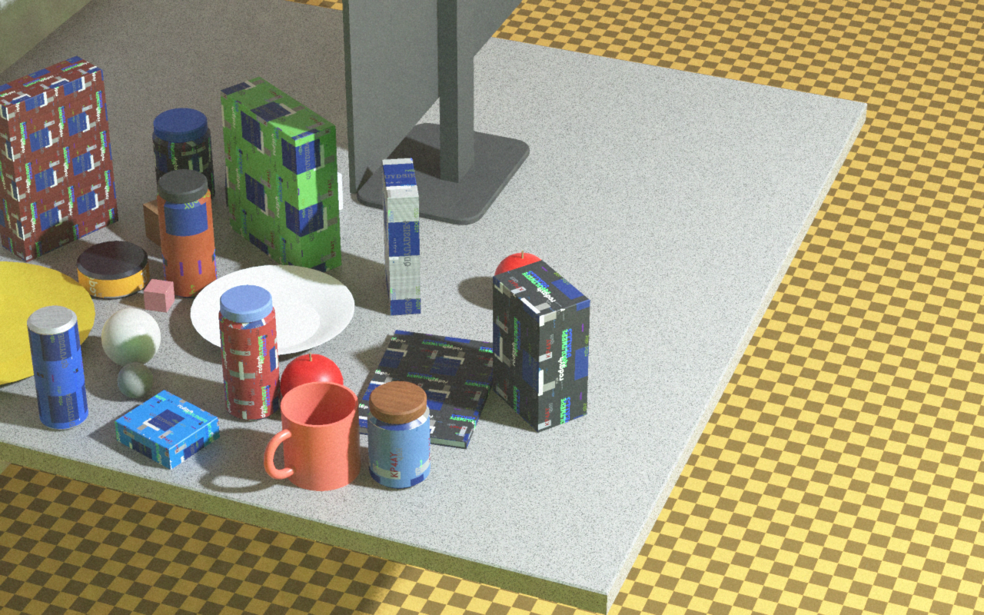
Relative to the camera, the monitor located at (404, 84) sits at a depth of 2.71 metres.
Straight-line distance, the monitor located at (404, 84) to the spot at (608, 399): 0.48 metres.
The distance between the camera and the box located at (281, 175) comes out to 2.66 metres.
Measured from the camera, the jar located at (183, 144) is 2.79 metres away.
The Euclidean distance from the jar located at (183, 144) to the box located at (281, 175) measures 0.20 metres.
